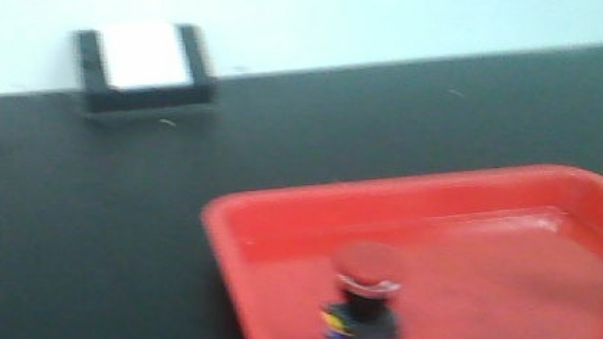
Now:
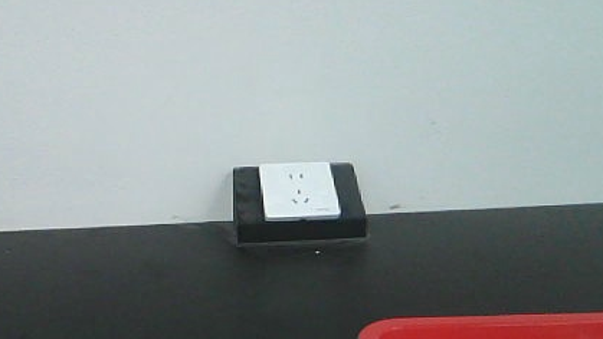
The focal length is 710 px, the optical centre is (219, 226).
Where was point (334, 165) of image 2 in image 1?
[180, 27]
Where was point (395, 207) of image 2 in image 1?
[241, 68]
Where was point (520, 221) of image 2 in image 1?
[357, 81]
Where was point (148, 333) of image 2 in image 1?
out of view
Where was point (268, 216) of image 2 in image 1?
[115, 84]
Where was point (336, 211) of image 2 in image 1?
[183, 78]
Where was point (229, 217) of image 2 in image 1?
[76, 85]
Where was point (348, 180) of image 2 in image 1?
[195, 43]
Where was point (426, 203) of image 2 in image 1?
[272, 63]
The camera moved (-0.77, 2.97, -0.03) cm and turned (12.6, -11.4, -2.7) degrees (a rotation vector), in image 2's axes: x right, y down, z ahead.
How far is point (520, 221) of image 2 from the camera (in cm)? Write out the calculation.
Match in image 1: (357, 81)
Lens distortion: small
Corrected for the turn = (357, 81) rotated by (-12.6, 11.4, 2.7) degrees = (511, 246)
Shift in y = 246 - 221 = 25 px
Pixels from centre = 246 - 226 = 20 px
Depth = (focal length × move down - pixels from centre × move ahead) / shift = (710 × 2.97 - 20 × (-0.03)) / 25 = (2108.7 - (-0.6)) / 25 = 2109.3 / 25 = 84.4 cm
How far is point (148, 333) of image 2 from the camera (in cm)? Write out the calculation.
Match in image 1: out of view, so can't triangulate
Estimated depth ≈ 59.3 cm
